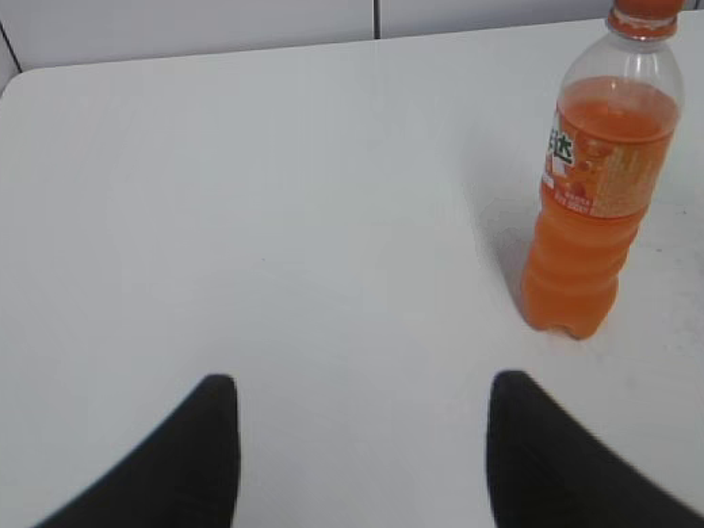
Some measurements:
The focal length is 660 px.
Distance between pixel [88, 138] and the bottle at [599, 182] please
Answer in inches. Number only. 18.0
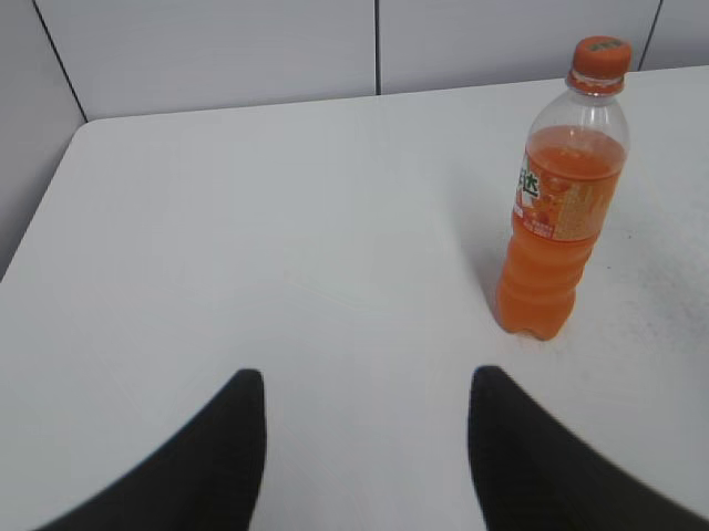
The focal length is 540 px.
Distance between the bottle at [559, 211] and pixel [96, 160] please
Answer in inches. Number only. 20.8
